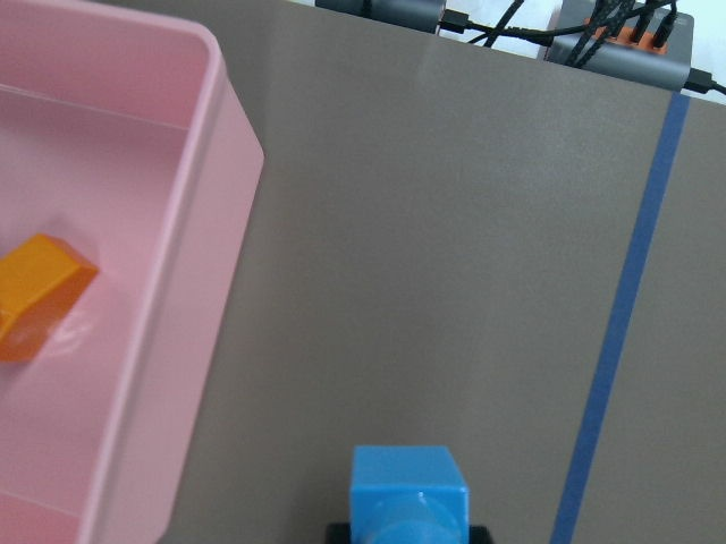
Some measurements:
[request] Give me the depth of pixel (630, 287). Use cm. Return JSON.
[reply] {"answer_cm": 27.3}
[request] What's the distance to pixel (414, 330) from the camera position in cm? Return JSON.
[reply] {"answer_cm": 27.8}
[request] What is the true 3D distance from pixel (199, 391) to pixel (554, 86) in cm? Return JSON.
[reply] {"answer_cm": 25.3}
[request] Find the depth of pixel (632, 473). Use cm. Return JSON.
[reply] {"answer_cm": 26.2}
